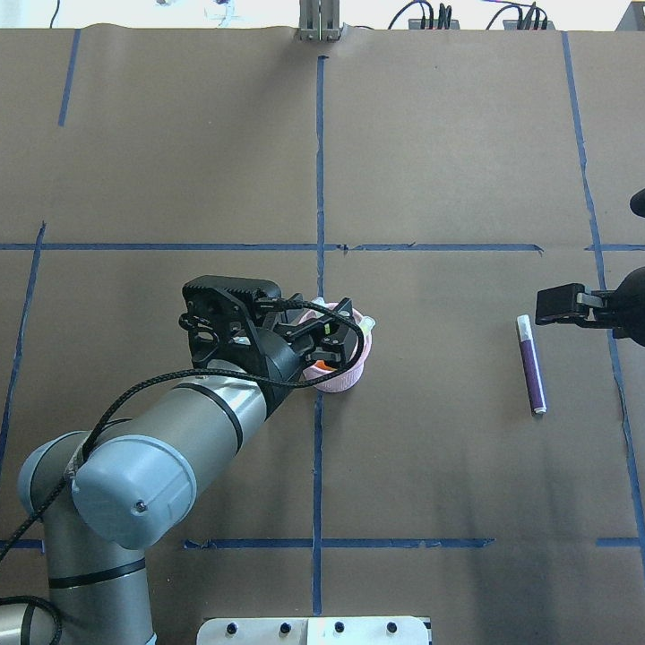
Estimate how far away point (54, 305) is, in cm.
86.0
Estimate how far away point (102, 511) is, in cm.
43.2
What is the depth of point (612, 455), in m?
0.792
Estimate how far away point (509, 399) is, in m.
0.821
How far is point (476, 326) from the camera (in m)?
0.857
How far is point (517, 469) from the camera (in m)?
0.789
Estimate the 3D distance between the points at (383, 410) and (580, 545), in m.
0.286
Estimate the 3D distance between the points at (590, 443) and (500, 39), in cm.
66.8
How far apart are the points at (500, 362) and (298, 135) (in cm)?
45.9
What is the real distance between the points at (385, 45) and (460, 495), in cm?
71.8
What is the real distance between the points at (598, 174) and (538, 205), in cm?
10.7
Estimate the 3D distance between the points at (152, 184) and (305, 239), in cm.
24.7
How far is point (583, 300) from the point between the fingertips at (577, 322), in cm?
11.7
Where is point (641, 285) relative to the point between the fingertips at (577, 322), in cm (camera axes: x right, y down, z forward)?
-0.6, -3.0, -15.3
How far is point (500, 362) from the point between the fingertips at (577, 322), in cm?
17.8
